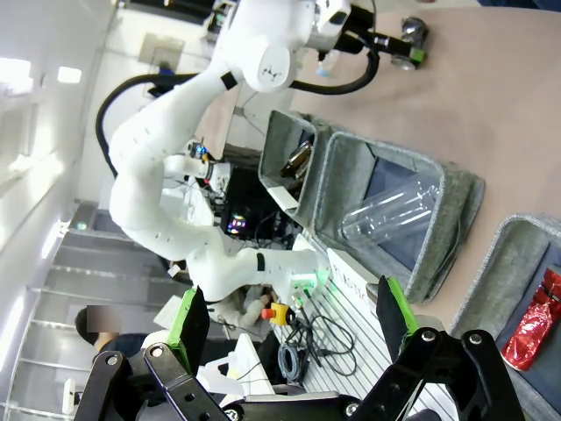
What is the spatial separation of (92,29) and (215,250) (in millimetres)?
4810

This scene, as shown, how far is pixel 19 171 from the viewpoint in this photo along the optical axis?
255.2 cm

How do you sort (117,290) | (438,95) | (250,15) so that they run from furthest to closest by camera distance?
(117,290) → (438,95) → (250,15)

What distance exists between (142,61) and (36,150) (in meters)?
2.934

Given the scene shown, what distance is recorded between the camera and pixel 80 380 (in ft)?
8.430

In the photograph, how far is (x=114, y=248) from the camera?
4779 mm

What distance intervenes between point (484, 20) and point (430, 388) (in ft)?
2.380

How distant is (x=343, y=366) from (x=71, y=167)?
5.423 m

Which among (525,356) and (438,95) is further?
(438,95)

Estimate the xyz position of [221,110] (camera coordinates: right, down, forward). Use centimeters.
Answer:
(-38.2, -68.5, 194.1)

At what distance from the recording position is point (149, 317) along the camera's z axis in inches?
152.03

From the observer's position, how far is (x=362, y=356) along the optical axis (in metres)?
0.769

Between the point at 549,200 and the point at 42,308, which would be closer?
the point at 549,200

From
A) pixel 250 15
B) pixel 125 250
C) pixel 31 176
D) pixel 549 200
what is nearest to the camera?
pixel 549 200

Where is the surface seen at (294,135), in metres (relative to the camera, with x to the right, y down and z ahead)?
(0.041, -0.240, 0.916)

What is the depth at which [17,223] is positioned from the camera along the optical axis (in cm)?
267.5

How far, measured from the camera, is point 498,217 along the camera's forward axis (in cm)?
38.2

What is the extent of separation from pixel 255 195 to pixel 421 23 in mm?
1858

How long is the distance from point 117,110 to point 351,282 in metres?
5.857

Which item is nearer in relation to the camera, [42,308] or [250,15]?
[250,15]

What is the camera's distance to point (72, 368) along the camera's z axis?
2632 mm

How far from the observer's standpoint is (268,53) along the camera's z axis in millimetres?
439

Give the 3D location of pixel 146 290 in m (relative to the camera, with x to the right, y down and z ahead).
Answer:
(-1.952, 1.070, 4.280)
